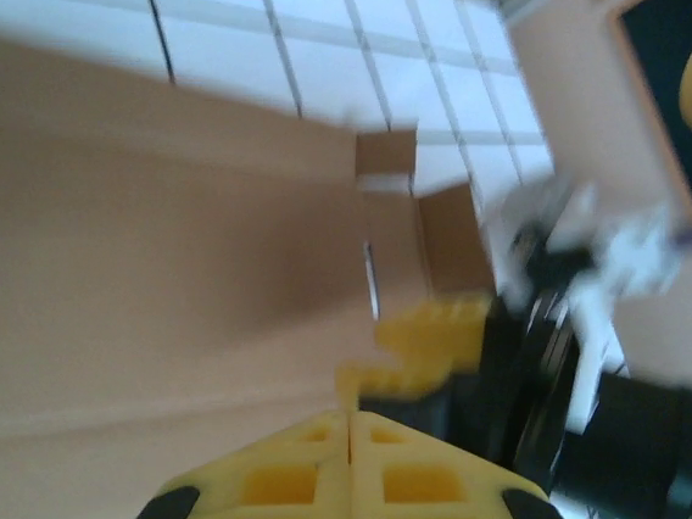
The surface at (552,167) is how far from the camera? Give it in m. About 0.628 m from the camera.
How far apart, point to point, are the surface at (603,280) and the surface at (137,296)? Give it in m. 0.228 m
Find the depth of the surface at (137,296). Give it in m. About 0.265 m.
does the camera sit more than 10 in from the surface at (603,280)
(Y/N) N.
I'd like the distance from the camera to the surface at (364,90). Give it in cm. Its depth is about 43.7 cm.
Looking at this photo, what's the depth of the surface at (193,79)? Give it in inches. I'd say 12.9 in.
